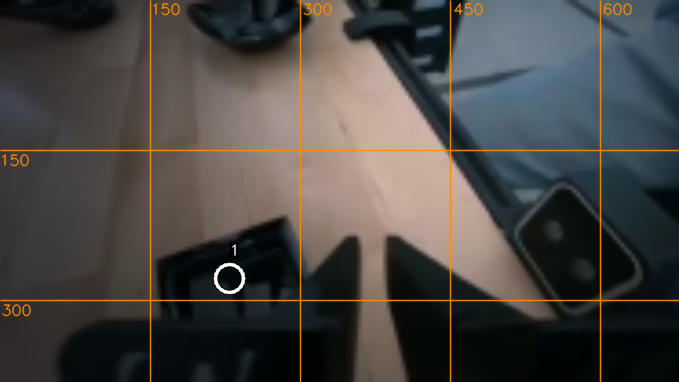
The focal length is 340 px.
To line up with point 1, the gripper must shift left.
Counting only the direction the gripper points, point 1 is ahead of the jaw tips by 0.04m.
